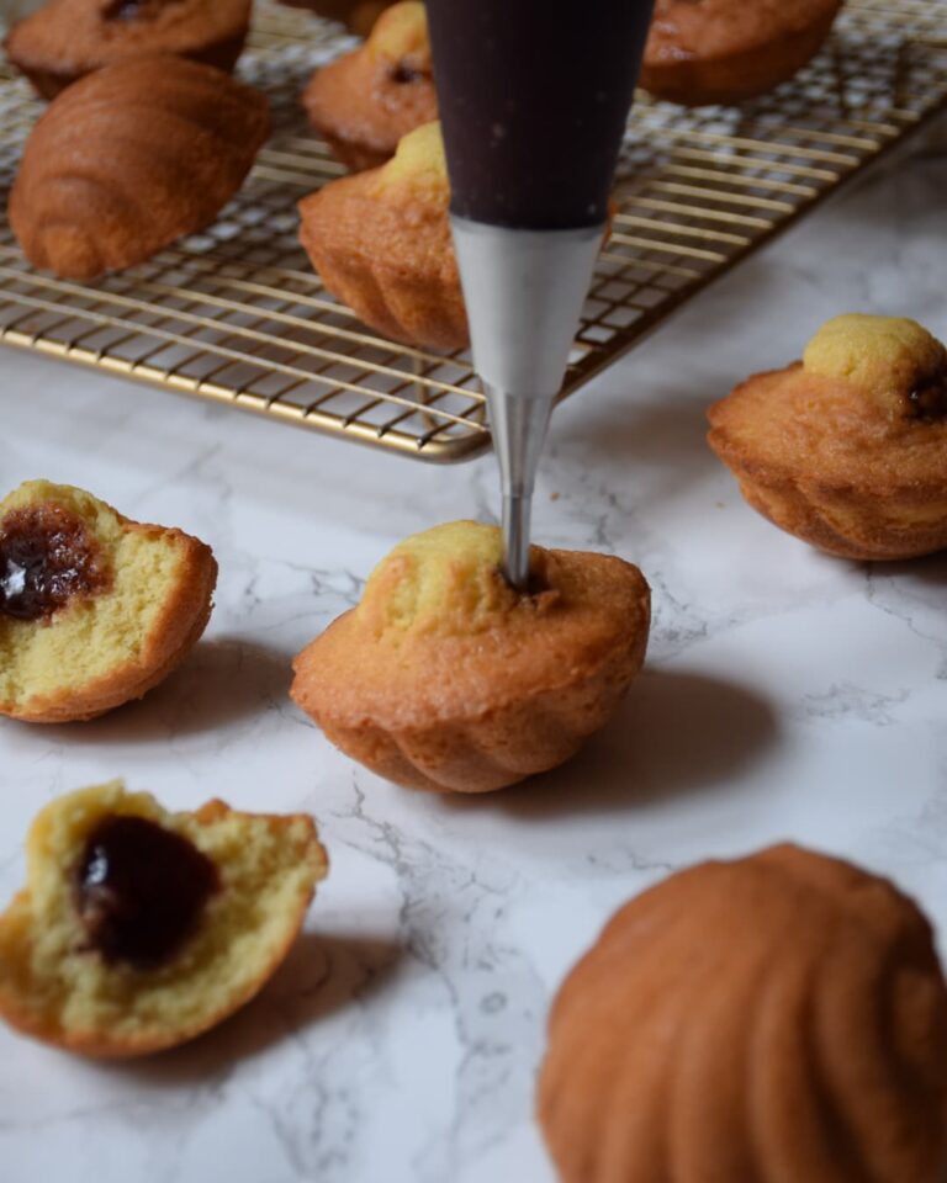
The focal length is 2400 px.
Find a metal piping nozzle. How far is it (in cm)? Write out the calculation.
Pixel: (520, 348)
Edges: (517, 588), (524, 233)
Apparent size = √((524 - 517)² + (588 - 233)²) = 355 px
Actual size ≈ 6.0 cm
Distance = focal length · actual size / apparent size = 2400 · 6.0 / 355 = 40.6 cm
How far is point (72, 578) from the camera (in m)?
0.486
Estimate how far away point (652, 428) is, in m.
0.600
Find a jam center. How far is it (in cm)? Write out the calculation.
Pixel: (141, 890)
Edges: (139, 967), (142, 817)
Apparent size = √((142 - 139)² + (967 - 817)²) = 150 px
Actual size ≈ 2.6 cm
Distance = focal length · actual size / apparent size = 2400 · 2.6 / 150 = 41.6 cm
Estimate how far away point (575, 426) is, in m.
0.602
